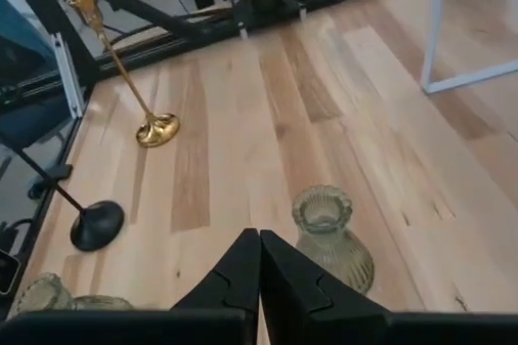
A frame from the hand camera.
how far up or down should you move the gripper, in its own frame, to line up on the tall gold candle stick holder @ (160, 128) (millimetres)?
down 34

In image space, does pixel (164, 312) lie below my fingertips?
yes

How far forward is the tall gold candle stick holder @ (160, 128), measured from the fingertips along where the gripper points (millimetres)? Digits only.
380

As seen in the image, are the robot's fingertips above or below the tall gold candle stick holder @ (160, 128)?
below

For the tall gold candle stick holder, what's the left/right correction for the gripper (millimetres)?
left 108

